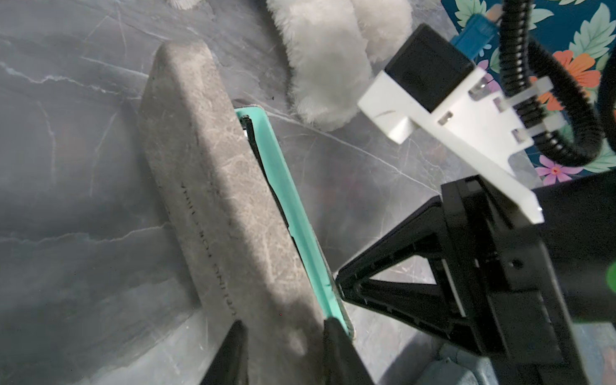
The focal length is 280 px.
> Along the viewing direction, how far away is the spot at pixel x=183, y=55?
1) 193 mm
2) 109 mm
2)
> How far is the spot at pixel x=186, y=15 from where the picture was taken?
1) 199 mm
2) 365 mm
1)
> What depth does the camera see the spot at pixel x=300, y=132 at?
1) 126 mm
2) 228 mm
2)
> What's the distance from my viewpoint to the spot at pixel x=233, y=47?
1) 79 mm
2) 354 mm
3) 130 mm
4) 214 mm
4)
